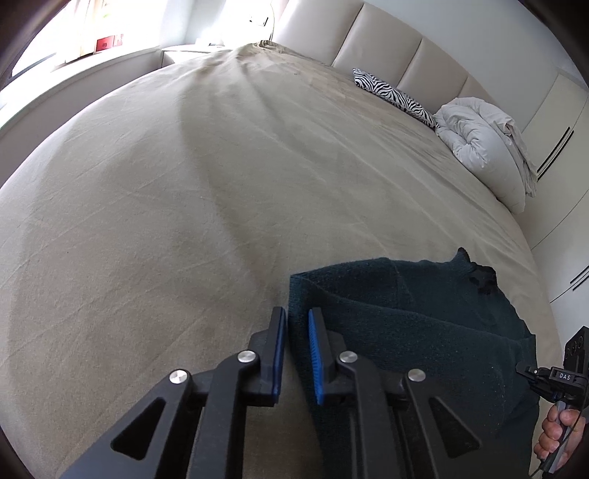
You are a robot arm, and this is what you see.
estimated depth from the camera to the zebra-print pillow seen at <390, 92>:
93.4 cm
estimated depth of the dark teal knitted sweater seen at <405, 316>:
15.1 cm
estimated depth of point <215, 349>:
9.7 cm
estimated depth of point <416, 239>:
21.8 cm
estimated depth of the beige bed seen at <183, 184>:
14.5 cm
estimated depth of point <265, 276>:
13.1 cm
